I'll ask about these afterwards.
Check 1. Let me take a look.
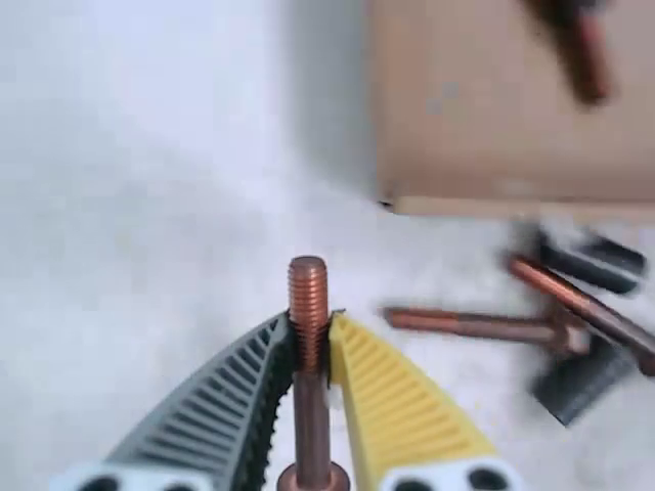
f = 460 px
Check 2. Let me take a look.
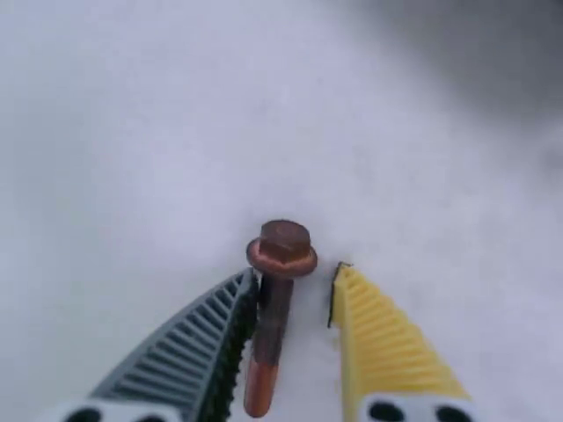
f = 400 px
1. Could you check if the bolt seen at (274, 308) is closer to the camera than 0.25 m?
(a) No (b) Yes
b
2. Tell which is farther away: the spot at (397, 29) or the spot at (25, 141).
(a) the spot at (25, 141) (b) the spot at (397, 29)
a
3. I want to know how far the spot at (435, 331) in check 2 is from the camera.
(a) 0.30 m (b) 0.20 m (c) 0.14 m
c
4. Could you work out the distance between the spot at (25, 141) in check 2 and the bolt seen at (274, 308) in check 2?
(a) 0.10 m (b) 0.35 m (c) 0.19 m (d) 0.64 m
a
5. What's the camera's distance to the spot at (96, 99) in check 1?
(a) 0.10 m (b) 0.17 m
b
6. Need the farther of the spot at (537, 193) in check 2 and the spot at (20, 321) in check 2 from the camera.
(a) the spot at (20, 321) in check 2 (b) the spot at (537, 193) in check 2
a
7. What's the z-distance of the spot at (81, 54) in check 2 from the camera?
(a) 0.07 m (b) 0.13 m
b
